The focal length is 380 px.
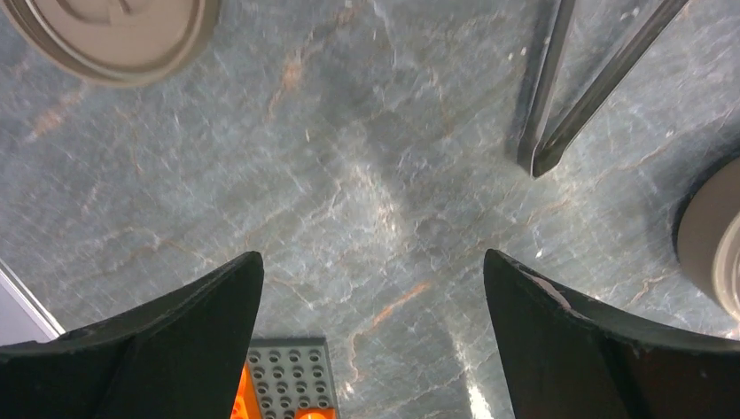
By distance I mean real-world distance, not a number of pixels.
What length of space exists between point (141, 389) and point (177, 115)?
20.9 cm

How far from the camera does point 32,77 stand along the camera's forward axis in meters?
0.239

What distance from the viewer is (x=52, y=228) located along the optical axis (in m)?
0.279

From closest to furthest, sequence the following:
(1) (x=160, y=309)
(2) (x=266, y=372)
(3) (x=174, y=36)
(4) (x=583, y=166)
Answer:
(1) (x=160, y=309), (3) (x=174, y=36), (4) (x=583, y=166), (2) (x=266, y=372)

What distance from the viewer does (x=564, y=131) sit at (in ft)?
0.754

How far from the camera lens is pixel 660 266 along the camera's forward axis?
259 mm

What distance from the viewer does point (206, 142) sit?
0.247m

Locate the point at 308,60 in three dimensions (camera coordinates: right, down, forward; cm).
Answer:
(-3.6, -8.7, 22.5)

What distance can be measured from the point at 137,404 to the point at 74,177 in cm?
25.5

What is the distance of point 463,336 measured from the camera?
291 millimetres

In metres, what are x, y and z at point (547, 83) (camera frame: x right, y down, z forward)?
(0.103, -0.073, 0.221)

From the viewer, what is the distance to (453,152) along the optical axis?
0.786ft

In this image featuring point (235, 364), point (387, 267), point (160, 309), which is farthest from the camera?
point (387, 267)

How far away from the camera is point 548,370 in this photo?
9.2 centimetres

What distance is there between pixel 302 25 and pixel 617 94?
187mm

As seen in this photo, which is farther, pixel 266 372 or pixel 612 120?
pixel 266 372

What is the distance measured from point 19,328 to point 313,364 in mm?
247

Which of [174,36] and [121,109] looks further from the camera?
[121,109]

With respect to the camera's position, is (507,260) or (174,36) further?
(174,36)

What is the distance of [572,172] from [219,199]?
0.763 feet

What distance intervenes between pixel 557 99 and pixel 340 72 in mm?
129

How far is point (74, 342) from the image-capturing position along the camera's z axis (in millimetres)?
67

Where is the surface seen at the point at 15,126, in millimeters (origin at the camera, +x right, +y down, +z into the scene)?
(-231, -54, 252)
